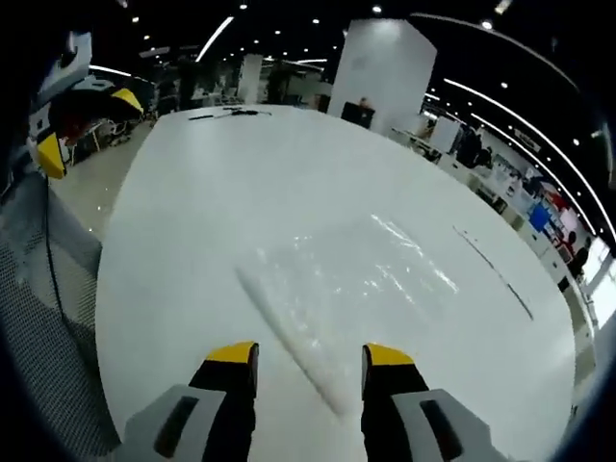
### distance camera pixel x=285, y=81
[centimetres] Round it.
383 centimetres

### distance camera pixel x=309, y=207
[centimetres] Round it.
30 centimetres

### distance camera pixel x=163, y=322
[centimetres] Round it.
13 centimetres

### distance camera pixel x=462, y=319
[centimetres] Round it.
19 centimetres

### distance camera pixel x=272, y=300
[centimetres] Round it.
18 centimetres

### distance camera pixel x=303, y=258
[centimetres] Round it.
22 centimetres

